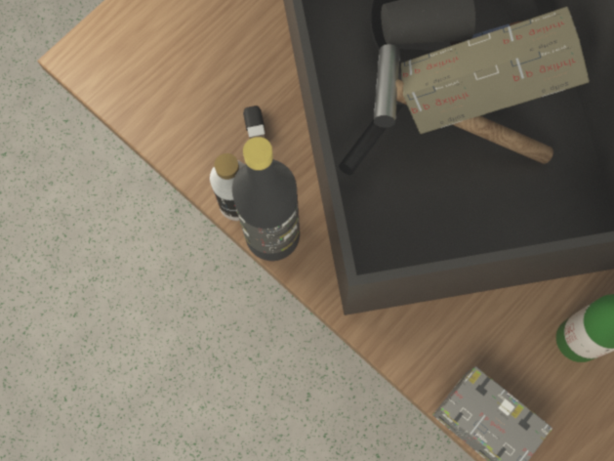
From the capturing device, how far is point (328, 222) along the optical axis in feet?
3.537

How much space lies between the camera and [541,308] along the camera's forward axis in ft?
3.572

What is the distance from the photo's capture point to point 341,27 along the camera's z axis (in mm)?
1212

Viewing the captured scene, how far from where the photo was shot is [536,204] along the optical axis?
112.8 cm

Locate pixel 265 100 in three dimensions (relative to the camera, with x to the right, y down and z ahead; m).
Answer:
(-0.061, -0.190, 1.182)

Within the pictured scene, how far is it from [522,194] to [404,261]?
0.625 ft

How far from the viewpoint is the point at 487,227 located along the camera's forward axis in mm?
1119

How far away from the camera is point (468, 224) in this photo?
1.121 meters

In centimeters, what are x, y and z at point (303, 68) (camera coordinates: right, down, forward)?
(-0.5, -21.1, 105.8)

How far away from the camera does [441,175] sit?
1142mm

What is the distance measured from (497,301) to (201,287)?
3.037 feet

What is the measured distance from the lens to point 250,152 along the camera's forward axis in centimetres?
83.4

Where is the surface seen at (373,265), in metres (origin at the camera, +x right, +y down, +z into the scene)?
(0.090, 0.047, 1.105)

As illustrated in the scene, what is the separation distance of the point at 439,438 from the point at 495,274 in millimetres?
862

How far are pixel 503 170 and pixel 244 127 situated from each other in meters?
0.370

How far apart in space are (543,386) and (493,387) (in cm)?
11.1

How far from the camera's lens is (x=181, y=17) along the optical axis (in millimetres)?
1225
